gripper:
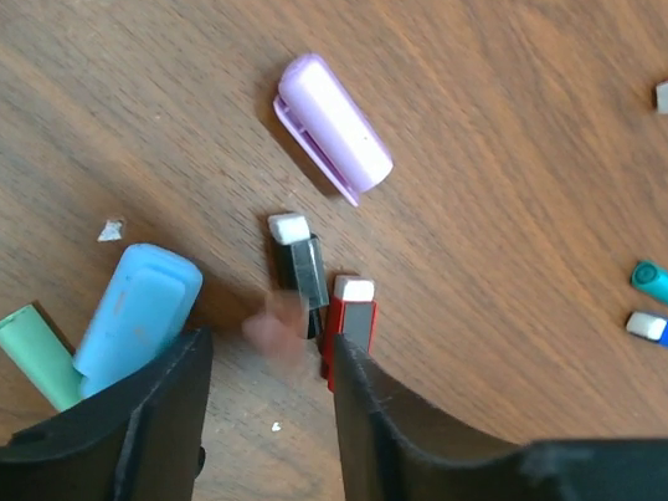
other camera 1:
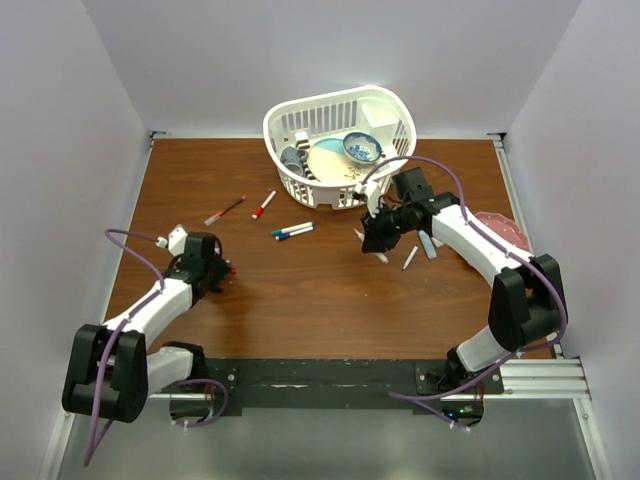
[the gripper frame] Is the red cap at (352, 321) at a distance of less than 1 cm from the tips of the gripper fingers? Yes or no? no
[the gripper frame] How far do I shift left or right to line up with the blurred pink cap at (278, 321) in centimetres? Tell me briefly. Best guess: 0.2 cm right.
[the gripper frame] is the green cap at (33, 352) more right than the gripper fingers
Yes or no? no
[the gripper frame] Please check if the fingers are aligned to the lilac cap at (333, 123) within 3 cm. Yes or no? no
